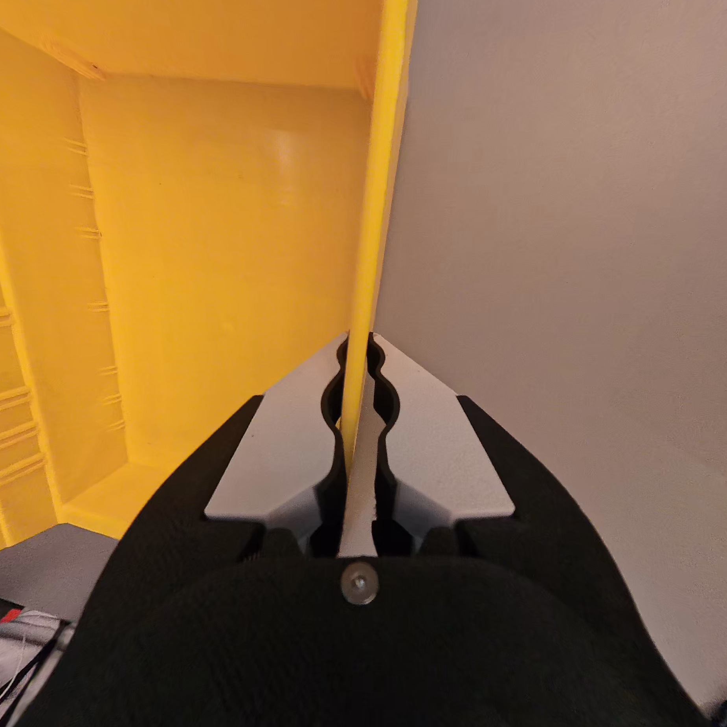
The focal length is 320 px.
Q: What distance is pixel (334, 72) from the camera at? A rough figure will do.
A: 0.14 m
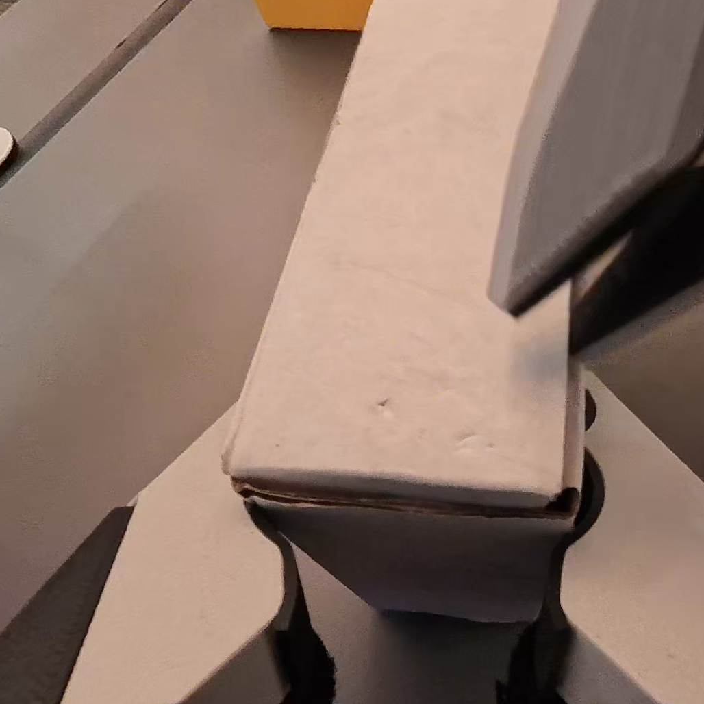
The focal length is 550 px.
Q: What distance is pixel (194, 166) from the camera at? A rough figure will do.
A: 0.34 m
